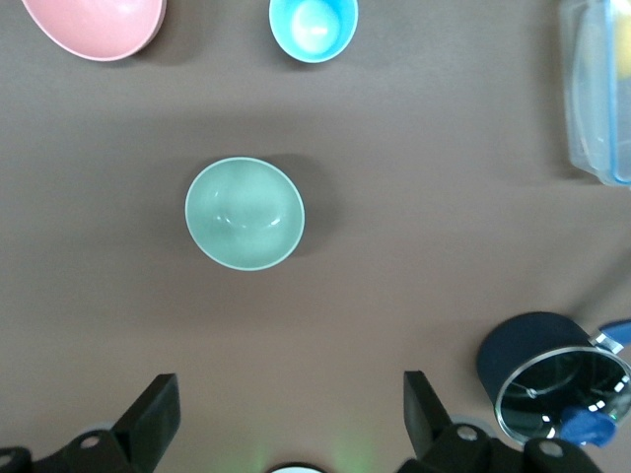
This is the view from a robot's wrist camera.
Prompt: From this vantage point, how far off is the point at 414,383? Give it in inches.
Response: About 5.3 in

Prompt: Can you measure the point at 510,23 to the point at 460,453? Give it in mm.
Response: About 443 mm

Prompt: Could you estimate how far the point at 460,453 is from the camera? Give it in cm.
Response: About 9.6 cm

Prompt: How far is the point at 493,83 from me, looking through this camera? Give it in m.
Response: About 0.419 m

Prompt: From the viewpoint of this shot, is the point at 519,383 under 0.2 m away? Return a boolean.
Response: False

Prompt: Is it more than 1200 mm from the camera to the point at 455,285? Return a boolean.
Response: False

